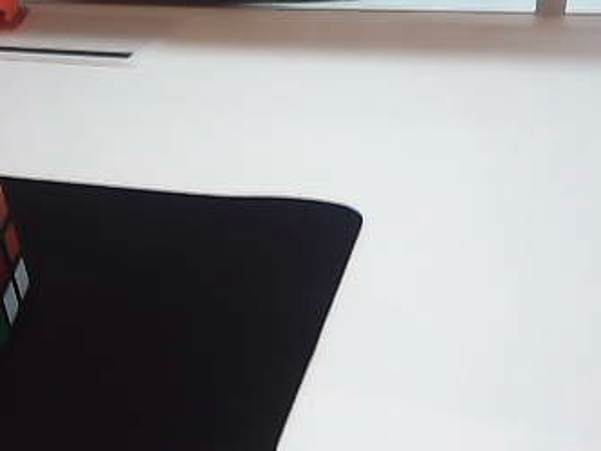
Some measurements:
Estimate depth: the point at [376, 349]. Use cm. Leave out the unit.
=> 34.1
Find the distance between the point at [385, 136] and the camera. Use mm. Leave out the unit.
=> 516
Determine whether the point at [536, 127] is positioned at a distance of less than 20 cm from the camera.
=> no
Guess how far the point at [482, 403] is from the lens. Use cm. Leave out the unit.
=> 31.2
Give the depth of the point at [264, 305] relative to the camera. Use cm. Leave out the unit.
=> 36.6
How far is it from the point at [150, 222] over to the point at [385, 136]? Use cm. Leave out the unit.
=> 16.6
